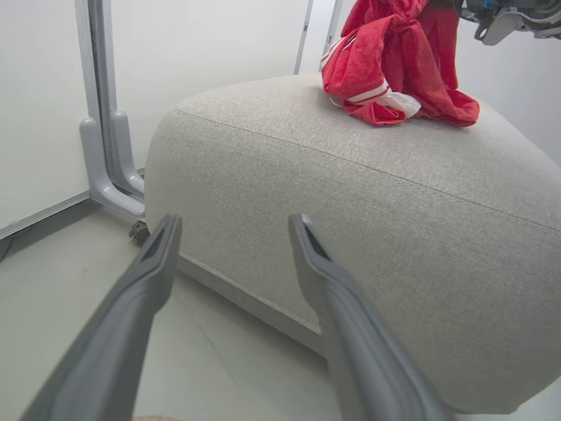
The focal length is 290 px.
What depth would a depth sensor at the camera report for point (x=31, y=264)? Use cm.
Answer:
50.0 cm
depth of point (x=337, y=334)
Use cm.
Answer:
6.5 cm
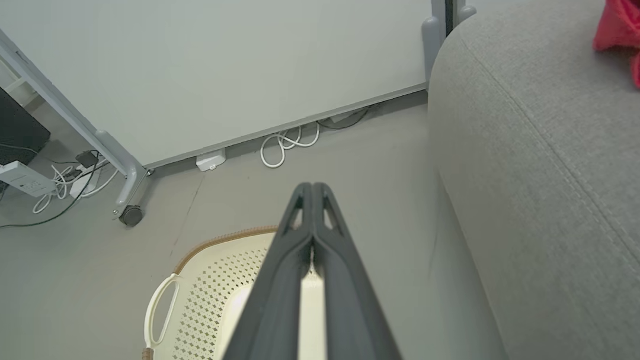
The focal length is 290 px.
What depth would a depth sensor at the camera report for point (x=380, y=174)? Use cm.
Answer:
70.9 cm
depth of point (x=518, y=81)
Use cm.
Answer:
26.8 cm
